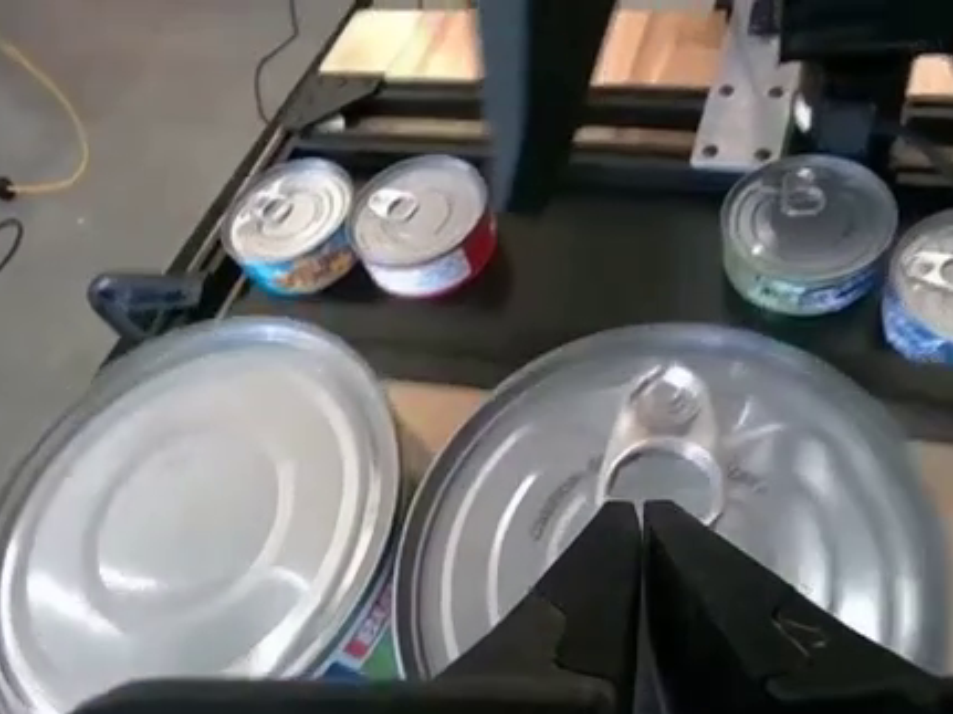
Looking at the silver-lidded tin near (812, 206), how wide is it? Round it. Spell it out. Three inches
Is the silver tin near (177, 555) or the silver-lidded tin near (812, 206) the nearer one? The silver tin
